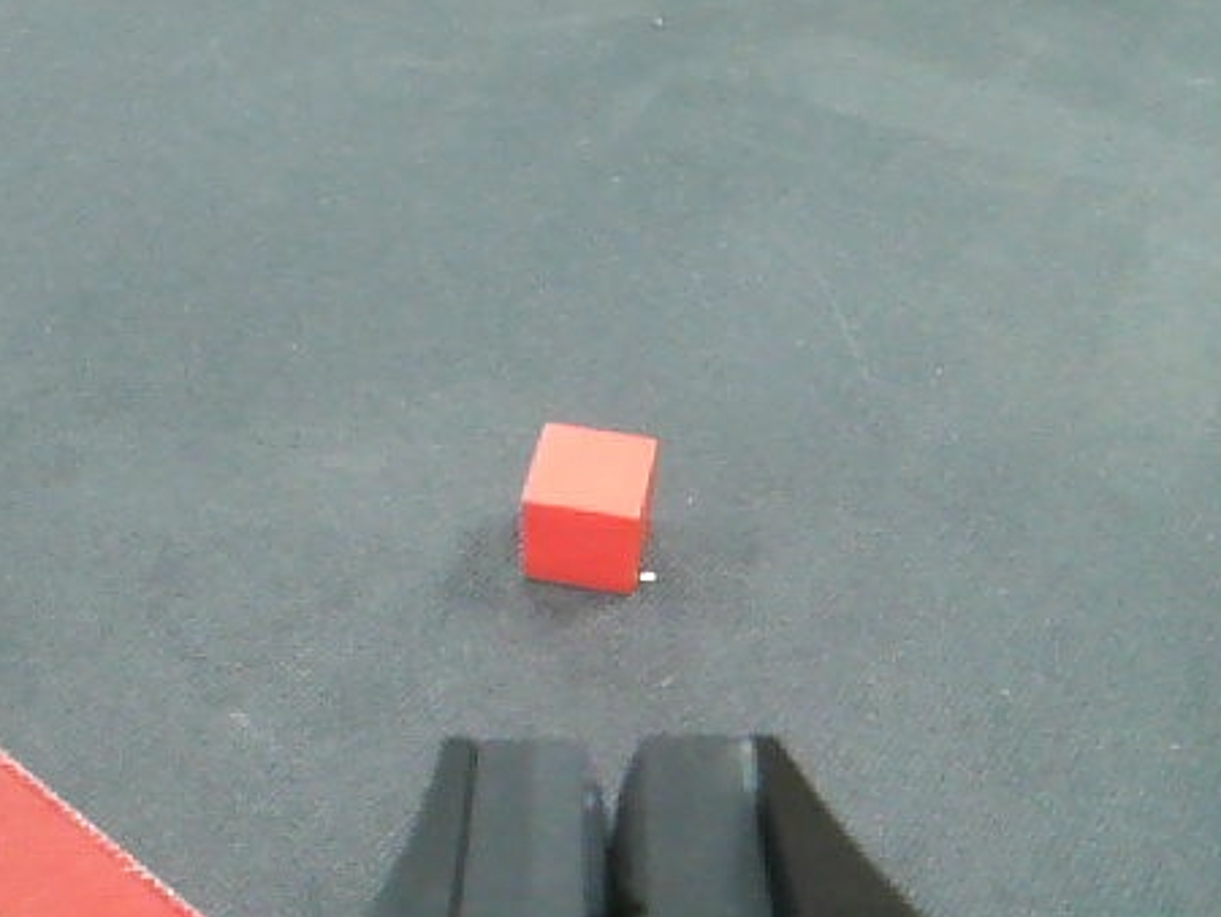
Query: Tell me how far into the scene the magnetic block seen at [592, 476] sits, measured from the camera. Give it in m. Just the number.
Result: 0.387
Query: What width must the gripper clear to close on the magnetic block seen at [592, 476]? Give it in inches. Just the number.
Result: 1.4
